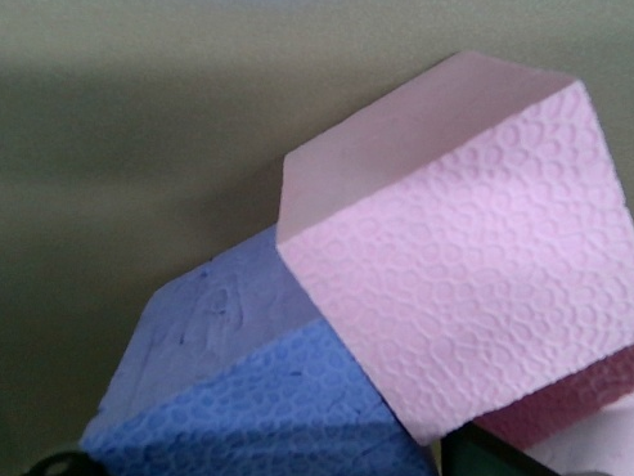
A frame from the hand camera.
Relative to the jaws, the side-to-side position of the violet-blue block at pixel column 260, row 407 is 1 centimetre left.
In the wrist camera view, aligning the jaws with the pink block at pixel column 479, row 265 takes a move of 3 centimetres right and 6 centimetres up.
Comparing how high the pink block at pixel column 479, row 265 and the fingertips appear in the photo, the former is higher.
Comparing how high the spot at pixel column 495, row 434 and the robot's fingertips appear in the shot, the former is lower.
